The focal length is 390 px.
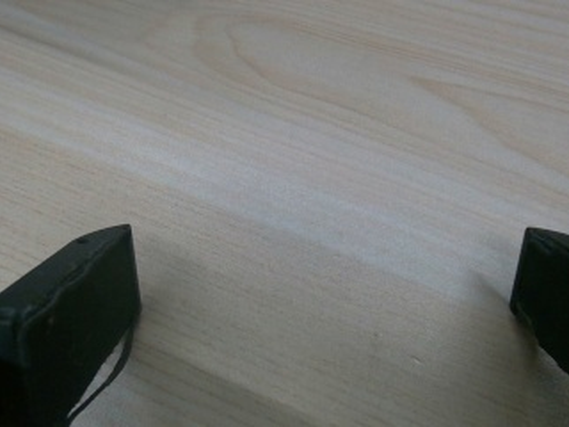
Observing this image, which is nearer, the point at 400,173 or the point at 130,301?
the point at 130,301

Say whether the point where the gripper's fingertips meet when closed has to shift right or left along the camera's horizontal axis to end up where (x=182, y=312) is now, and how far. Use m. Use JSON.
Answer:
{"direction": "left", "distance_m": 0.036}

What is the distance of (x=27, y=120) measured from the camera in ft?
0.415

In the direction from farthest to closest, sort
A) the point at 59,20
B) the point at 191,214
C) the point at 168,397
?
the point at 59,20 → the point at 191,214 → the point at 168,397

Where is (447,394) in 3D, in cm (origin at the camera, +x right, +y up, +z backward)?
(3.7, -4.2, -8.8)

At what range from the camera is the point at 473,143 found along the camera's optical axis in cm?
12.0

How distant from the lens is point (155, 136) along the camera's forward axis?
0.402 feet

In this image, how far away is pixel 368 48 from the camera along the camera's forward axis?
14.0 centimetres

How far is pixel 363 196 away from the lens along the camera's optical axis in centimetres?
11.2

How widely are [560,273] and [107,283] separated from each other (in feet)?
0.273

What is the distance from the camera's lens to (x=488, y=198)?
111mm

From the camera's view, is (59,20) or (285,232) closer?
(285,232)

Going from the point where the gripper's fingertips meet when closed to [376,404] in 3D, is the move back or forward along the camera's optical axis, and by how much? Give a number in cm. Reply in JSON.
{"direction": "back", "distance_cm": 2.5}

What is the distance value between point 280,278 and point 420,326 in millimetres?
37

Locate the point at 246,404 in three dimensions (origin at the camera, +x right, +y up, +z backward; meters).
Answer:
(-0.009, -0.043, -0.088)

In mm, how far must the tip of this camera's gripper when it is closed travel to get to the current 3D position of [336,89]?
52

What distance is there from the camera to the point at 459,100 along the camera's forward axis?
12.8 centimetres

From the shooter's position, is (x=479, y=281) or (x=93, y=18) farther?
(x=93, y=18)

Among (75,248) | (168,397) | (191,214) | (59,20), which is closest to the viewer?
(75,248)

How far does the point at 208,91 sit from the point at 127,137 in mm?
31

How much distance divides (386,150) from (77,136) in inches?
3.85

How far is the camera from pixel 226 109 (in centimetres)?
12.7

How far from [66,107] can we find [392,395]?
0.130 meters

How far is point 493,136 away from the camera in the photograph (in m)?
0.121

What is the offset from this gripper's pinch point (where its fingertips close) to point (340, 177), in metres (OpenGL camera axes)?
(0.006, 0.017, -0.003)

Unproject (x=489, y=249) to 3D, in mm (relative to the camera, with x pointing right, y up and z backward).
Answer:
(56, -10, -104)

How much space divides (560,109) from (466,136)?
0.036 meters
